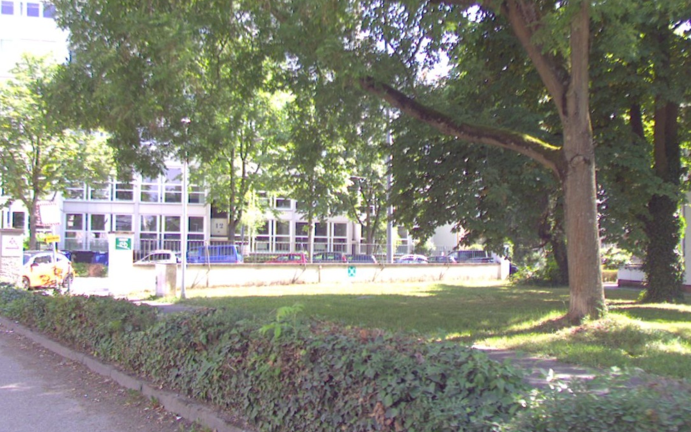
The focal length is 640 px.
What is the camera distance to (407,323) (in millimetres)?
10653

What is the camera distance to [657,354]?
786 centimetres

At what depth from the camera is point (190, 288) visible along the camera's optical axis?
19939mm

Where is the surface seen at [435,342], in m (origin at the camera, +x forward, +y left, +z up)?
(8.80, -1.24, -1.69)

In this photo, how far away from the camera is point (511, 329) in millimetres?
9506

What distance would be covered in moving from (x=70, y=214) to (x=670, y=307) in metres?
44.0

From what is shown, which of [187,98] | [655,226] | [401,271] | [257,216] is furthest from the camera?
[257,216]

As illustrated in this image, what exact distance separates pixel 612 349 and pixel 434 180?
7.21m

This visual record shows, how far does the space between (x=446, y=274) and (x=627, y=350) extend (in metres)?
19.7

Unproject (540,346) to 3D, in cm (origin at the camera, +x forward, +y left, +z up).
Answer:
(786, -239, -156)

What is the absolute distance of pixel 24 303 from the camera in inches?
491

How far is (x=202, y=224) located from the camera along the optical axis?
5454cm

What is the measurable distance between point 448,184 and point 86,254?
34.6m

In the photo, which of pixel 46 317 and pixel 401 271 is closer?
pixel 46 317

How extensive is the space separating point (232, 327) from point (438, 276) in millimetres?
17936

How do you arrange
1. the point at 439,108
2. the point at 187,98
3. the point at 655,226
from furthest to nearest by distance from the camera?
the point at 655,226, the point at 439,108, the point at 187,98

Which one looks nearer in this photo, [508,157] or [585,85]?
[585,85]

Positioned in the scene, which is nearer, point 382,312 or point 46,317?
point 46,317

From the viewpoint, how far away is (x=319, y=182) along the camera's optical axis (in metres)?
30.2

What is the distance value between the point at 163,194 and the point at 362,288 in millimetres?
31089

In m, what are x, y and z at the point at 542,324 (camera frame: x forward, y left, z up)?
(9.67, -2.97, -1.59)

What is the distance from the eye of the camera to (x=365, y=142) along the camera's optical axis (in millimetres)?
17465

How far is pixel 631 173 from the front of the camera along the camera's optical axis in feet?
48.0
